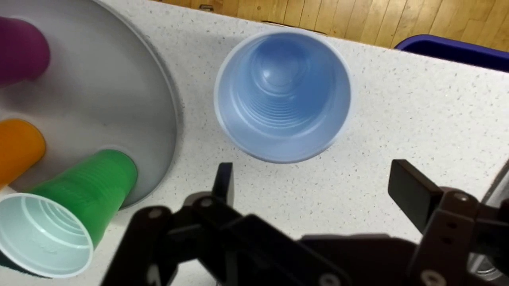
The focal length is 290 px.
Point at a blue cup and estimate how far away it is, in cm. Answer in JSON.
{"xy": [283, 86], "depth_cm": 30.2}
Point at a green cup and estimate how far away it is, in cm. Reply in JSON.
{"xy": [55, 217], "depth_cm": 29.5}
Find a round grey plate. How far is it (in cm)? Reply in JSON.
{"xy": [98, 103], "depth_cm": 32.4}
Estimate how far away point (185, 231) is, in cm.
11.1
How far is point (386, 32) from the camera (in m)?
1.087
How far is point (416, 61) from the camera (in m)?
0.284
